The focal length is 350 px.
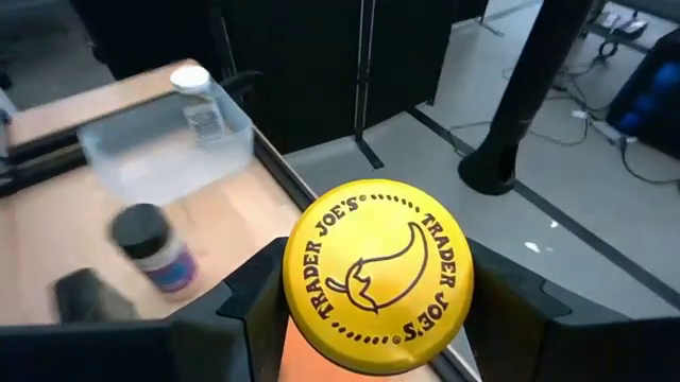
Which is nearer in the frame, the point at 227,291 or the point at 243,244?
the point at 227,291

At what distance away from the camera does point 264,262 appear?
85 millimetres

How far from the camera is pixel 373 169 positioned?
163.0cm

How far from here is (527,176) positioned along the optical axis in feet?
5.31

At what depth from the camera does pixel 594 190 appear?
1.57 m

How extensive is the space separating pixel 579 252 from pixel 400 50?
1.13 meters

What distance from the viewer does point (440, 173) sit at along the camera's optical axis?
1.62 metres

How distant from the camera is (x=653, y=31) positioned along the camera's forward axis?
2072mm

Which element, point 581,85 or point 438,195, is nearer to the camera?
point 438,195

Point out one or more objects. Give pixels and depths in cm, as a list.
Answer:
- yellow-lidded spice jar [377, 278]: 7.9 cm

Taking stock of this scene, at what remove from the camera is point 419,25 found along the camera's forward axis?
4.949 feet

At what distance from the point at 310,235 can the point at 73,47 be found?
295.3 centimetres

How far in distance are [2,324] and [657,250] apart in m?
1.91

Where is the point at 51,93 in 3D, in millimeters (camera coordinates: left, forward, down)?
(1633, 1914, -555)

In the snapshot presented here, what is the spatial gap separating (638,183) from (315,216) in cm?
206.5

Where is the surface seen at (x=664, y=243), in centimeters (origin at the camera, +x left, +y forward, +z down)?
(-132.0, 139.1, 21.0)

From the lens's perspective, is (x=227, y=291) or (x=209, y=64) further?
(x=209, y=64)

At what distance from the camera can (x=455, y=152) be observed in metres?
1.72
